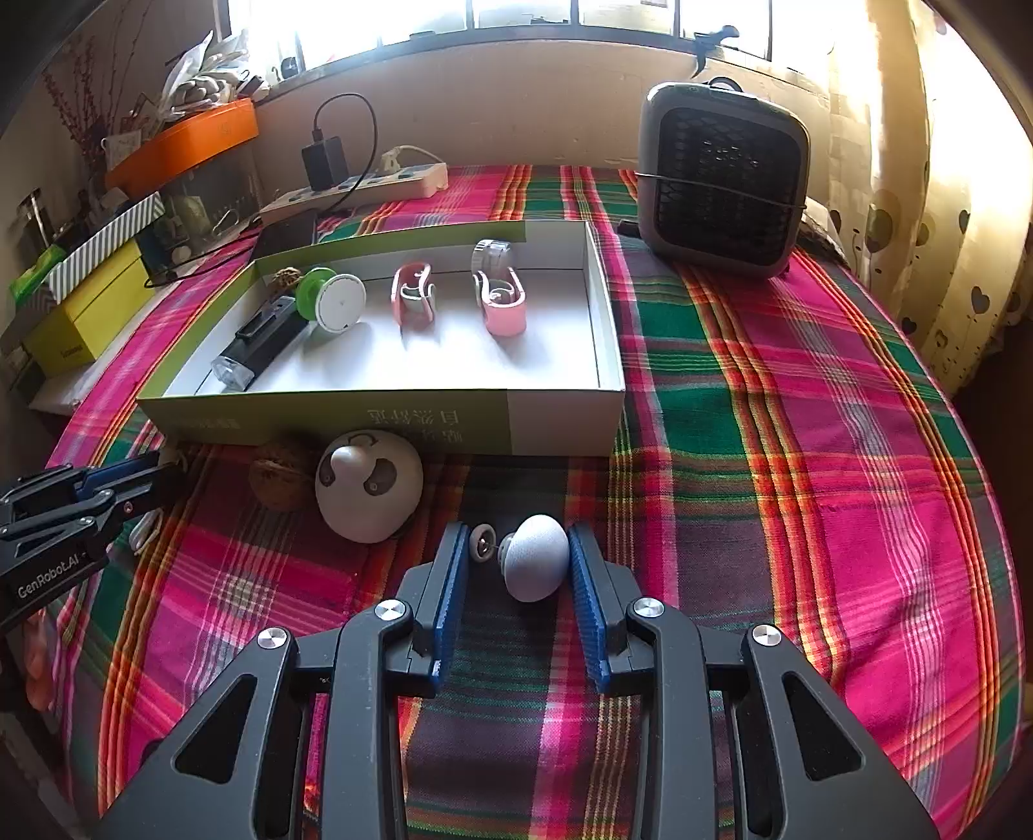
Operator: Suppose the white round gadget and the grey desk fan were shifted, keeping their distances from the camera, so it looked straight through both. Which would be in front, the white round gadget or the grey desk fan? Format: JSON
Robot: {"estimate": "the white round gadget"}
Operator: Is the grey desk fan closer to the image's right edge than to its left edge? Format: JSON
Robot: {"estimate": "yes"}
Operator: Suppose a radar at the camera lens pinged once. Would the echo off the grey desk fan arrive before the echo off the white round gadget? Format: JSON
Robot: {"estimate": "no"}
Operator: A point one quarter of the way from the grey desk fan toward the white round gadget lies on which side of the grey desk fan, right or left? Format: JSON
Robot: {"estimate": "left"}
